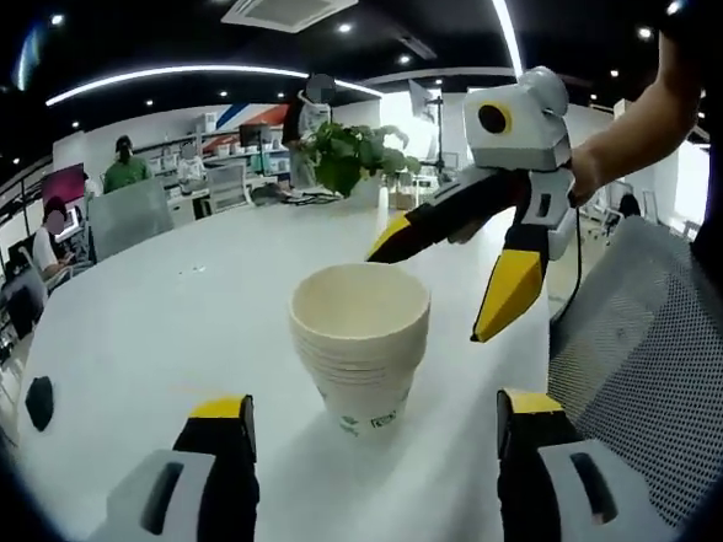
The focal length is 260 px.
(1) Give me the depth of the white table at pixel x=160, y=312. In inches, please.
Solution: ~12.5 in
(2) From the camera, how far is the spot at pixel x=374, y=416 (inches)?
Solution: ~5.4 in
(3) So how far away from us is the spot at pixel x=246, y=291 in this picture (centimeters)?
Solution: ~36.9 cm
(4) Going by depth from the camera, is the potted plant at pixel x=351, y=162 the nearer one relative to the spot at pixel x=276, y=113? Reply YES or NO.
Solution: YES
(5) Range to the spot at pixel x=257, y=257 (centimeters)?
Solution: ~49.6 cm
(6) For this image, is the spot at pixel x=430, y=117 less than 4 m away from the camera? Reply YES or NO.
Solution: YES
